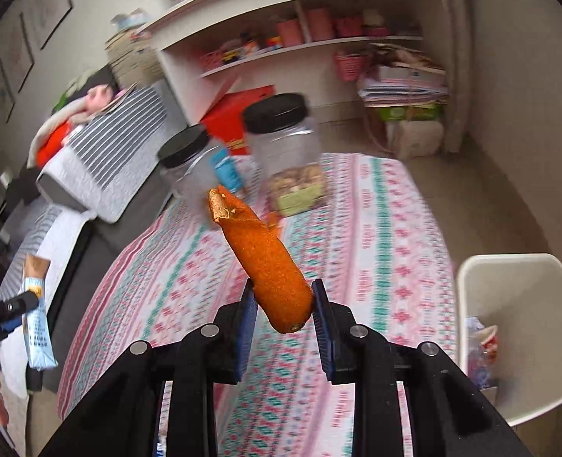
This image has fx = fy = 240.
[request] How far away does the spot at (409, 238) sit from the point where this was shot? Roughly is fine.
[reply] 11 inches
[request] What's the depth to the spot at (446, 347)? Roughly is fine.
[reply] 7 inches
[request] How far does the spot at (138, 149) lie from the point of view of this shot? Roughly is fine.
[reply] 31 inches
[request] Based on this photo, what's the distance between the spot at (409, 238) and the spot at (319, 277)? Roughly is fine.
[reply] 5 inches
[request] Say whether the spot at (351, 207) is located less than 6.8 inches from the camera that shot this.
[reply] No
